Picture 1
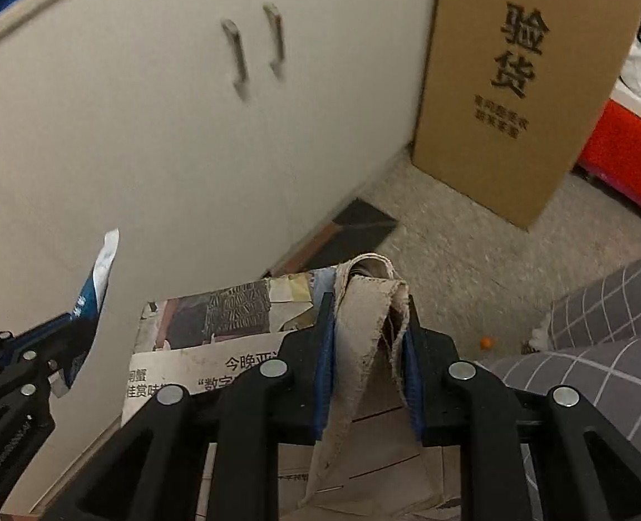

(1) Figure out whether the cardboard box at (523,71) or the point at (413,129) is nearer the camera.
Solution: the cardboard box at (523,71)
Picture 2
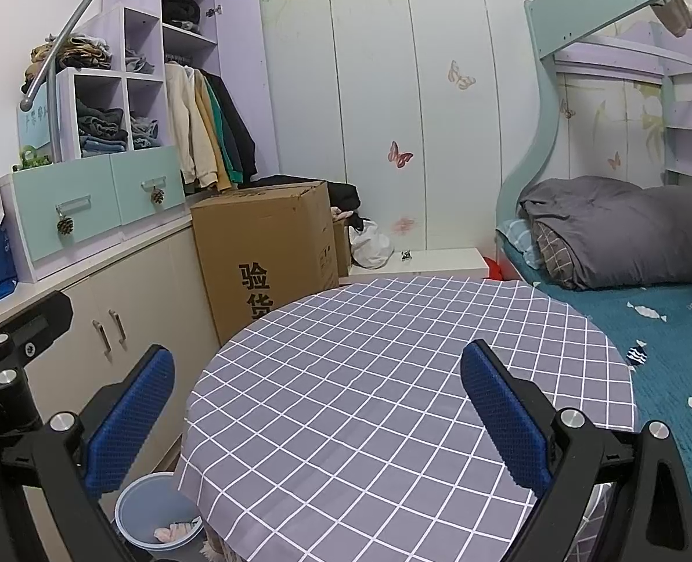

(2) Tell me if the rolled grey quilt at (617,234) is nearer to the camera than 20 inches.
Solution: nope
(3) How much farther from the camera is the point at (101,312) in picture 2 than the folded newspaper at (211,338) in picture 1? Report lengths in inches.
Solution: 26.3 inches
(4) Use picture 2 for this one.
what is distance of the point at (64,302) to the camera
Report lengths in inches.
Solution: 4.6 inches
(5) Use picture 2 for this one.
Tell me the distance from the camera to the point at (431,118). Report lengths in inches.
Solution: 62.0 inches
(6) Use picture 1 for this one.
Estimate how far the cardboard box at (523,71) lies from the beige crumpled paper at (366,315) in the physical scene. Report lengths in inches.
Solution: 29.7 inches
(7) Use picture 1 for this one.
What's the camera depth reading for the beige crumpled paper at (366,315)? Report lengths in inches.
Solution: 4.1 inches
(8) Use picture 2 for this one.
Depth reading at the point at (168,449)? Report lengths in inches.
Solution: 41.1 inches
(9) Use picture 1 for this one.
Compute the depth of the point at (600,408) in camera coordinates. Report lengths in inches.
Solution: 4.5 inches
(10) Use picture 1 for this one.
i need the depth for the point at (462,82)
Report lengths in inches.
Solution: 27.8 inches
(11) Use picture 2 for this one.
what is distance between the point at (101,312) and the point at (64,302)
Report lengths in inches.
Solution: 34.4 inches
